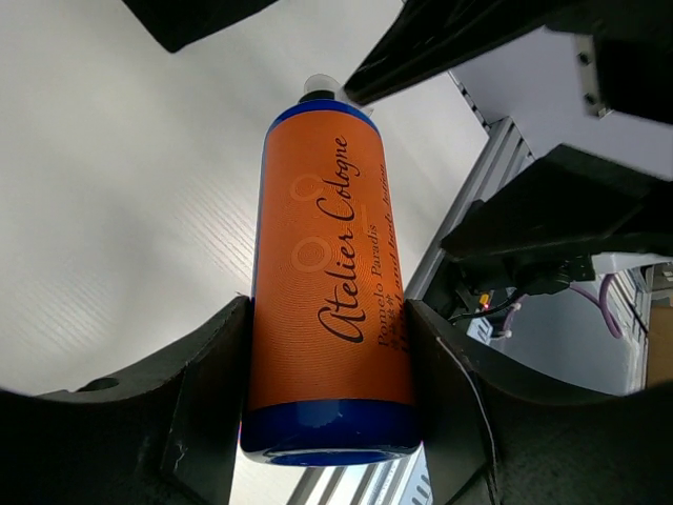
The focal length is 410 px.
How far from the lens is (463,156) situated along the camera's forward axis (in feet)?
1.81

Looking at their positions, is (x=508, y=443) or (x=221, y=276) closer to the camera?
(x=508, y=443)

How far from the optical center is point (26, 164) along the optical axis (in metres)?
0.24

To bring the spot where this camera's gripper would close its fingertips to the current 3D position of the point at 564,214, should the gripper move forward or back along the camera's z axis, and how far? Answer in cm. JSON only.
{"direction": "forward", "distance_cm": 1.9}

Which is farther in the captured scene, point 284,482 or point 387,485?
point 387,485

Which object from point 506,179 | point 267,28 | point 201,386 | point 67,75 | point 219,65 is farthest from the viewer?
point 506,179

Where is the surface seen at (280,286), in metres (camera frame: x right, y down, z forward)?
(-0.018, 0.009, 0.127)

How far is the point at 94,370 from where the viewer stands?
0.24m

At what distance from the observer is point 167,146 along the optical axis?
0.30 metres

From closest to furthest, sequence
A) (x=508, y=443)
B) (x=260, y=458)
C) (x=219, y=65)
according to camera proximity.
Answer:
(x=508, y=443) < (x=260, y=458) < (x=219, y=65)

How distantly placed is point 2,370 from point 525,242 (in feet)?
0.89

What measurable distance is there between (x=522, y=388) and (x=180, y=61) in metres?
0.34

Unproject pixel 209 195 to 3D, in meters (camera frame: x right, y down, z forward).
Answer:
(-0.098, -0.047, 0.313)

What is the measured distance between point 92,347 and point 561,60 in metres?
0.66

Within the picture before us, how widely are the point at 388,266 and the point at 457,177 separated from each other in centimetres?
43.3

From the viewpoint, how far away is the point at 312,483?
1.041ft

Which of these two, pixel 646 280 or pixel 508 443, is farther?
pixel 646 280

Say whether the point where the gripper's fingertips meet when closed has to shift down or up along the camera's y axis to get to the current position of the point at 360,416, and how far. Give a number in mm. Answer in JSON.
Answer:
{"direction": "down", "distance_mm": 21}

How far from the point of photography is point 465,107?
1.910 feet

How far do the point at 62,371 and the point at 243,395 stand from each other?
0.17 meters

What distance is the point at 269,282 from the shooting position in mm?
130

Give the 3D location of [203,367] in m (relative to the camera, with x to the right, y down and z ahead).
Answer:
(-0.029, 0.024, 0.087)

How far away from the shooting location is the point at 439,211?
0.49 meters

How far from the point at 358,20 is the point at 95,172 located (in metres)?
0.35

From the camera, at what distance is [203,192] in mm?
310

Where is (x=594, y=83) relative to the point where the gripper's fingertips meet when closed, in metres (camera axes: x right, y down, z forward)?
(0.107, -0.090, 0.016)

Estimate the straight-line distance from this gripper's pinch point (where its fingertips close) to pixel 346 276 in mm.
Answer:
28
